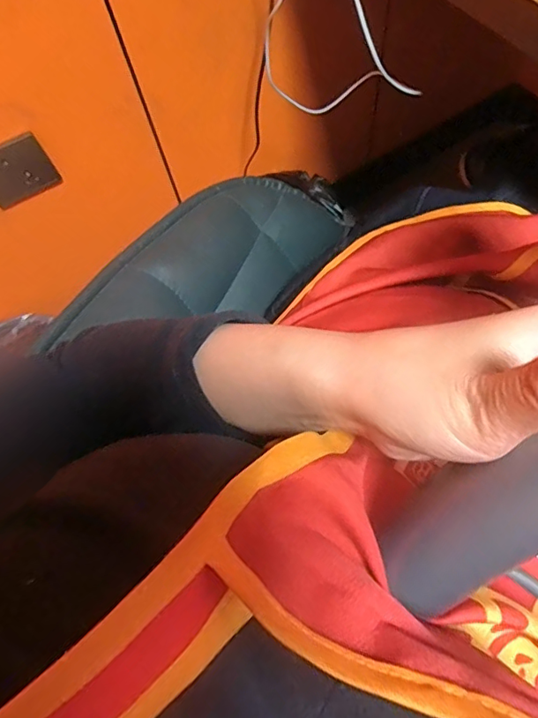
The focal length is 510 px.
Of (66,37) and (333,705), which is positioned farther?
(66,37)

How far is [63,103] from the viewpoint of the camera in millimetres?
668

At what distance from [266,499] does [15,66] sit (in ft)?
2.086

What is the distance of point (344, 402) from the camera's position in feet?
0.608

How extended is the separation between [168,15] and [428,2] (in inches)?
17.31

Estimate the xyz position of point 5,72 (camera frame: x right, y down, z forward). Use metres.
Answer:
(-0.312, -0.343, 0.575)

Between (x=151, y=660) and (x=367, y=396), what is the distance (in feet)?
0.302

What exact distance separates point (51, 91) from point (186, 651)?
0.705 m

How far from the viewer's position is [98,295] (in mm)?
410

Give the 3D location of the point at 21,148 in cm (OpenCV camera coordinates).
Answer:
(-30.2, -26.3, 61.0)

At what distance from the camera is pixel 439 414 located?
15.9 cm

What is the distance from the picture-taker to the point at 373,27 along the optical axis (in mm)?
710

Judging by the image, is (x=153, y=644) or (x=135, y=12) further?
(x=135, y=12)

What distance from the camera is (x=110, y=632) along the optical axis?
12.8cm

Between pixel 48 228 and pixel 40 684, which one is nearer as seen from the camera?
pixel 40 684

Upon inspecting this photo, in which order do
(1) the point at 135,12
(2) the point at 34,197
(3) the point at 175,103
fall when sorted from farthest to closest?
(2) the point at 34,197
(3) the point at 175,103
(1) the point at 135,12

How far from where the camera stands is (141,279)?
0.425 m

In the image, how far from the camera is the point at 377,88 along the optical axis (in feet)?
2.684

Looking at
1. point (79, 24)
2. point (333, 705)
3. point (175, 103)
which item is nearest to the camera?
point (333, 705)

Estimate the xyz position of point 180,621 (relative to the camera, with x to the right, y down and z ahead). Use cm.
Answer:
(-2.1, 6.2, 14.3)

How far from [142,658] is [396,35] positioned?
0.886m

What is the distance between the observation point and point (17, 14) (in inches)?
19.84

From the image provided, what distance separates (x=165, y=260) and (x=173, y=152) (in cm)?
36.4
